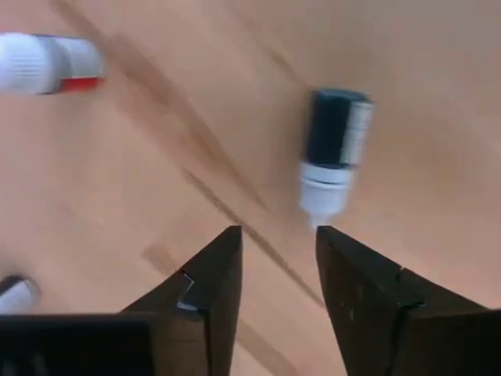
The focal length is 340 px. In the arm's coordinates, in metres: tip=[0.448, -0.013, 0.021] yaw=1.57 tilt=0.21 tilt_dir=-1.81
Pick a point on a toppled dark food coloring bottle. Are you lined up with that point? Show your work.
Toppled dark food coloring bottle: at (333, 145)
Going straight down, the gripper lands at: (294, 212)
Gap right in the picture ≈ 0.013 m
Gap up in the picture ≈ 0.029 m
Picture right, in the arm's axes = (cos(yaw), sin(yaw)) = (cos(1.57), sin(1.57)) = (0.001, 1.000)
Picture up, in the arm's axes = (-sin(yaw), cos(yaw)) = (-1.000, 0.001)
Move = gap right × picture right + gap up × picture up = 0.013 × (0.001, 1.000) + 0.029 × (-1.000, 0.001) = (-0.029, 0.013) m
Target = tip + move = (0.448, -0.013) + (-0.029, 0.013) = (0.419, 0.000) m
Distance to move = √((-0.029)² + 0.013²) = 0.032 m
Lined up (within 0.02 m)? 0.032 ≥ 0.02, so no
